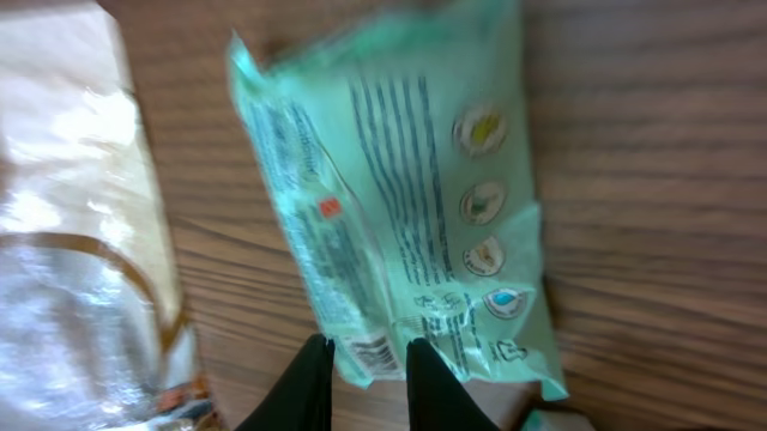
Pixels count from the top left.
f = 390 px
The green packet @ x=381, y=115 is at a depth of 10 centimeters.
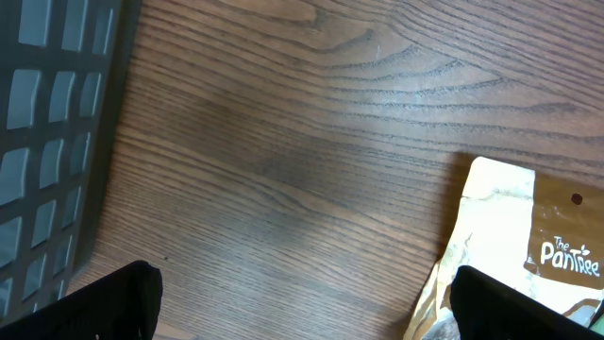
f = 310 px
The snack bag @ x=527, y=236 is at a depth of 20 centimeters.
